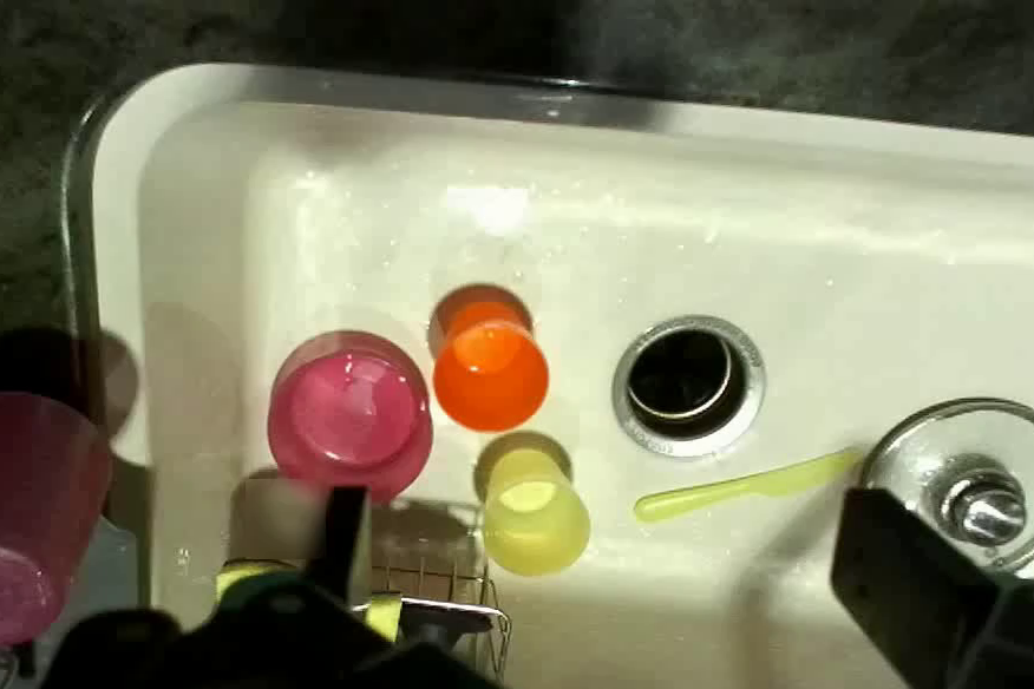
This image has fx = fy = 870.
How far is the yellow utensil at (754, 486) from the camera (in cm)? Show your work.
Physical size ≈ 17.3 cm
Endpoints: (635, 514), (858, 462)
Apparent size = sqrt((858 - 635)^2 + (514 - 462)^2) = 229 px
Depth = focal length * physical size / apparent size = 870 * 17.3 / 229 = 65.7 cm
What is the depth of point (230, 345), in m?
0.593
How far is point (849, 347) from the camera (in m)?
0.629
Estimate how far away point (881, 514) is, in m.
0.143
